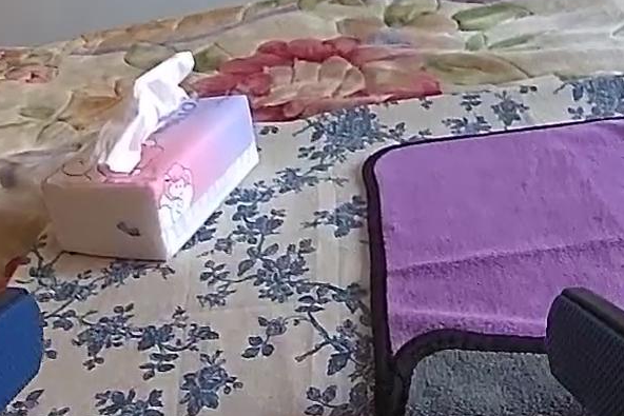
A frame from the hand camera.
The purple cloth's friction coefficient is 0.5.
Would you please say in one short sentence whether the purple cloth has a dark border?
Yes, the purple cloth has a dark border.

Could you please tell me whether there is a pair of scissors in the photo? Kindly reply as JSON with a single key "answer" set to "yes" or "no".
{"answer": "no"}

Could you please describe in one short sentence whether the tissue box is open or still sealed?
The tissue box is open, with a tissue sticking out of the top.

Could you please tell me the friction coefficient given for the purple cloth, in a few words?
It is 0.5.

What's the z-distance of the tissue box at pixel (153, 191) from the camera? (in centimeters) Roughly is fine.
Maybe 46 centimeters.

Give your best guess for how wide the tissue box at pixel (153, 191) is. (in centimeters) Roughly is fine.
It's about 9 centimeters across.

